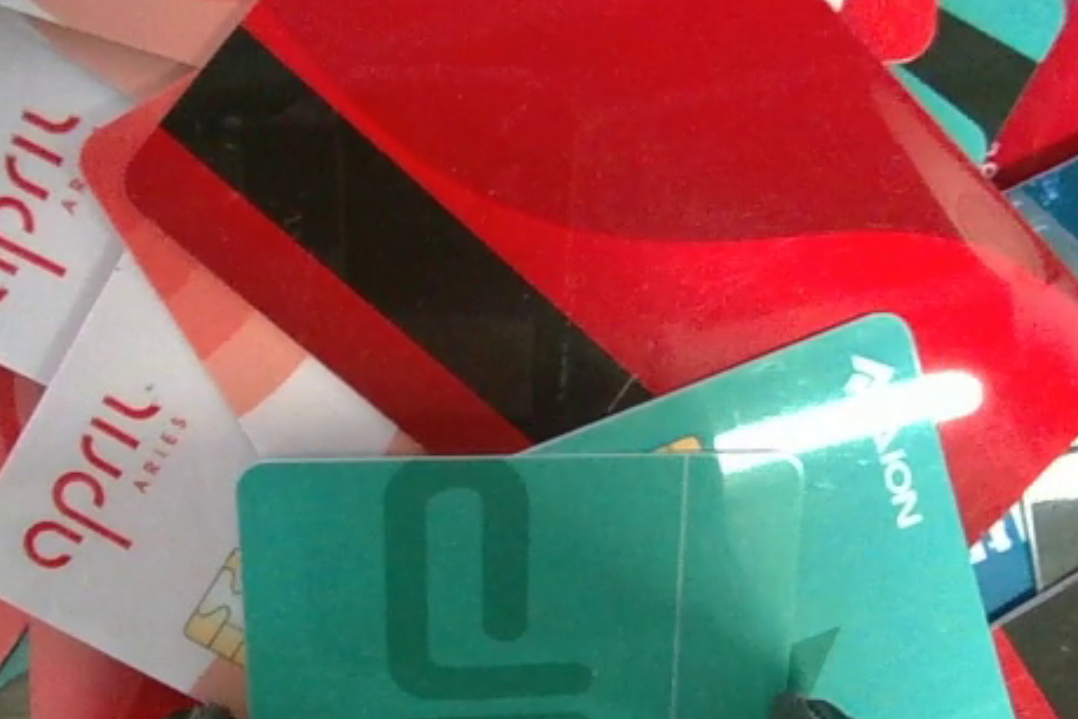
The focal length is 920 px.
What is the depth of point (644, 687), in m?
0.089
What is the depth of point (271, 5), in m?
0.077
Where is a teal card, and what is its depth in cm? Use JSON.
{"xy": [517, 661], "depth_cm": 8.8}
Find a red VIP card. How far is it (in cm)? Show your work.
Pixel: (548, 182)
Endpoints: (472, 450), (838, 20)
Apparent size = sqrt((838 - 472)^2 + (450 - 20)^2) = 565 px
Physical size ≈ 5.0 cm
Depth = focal length * physical size / apparent size = 920 * 5.0 / 565 = 8.1 cm
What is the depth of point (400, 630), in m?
0.086
